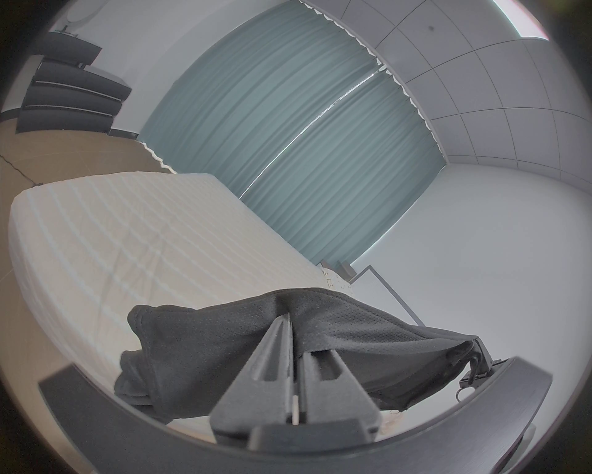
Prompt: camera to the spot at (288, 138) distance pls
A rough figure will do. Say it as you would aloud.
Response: Five feet.

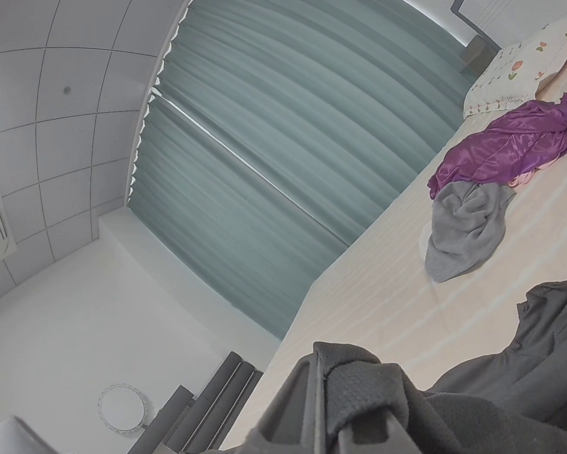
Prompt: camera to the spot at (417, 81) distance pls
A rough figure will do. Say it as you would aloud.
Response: Four feet.

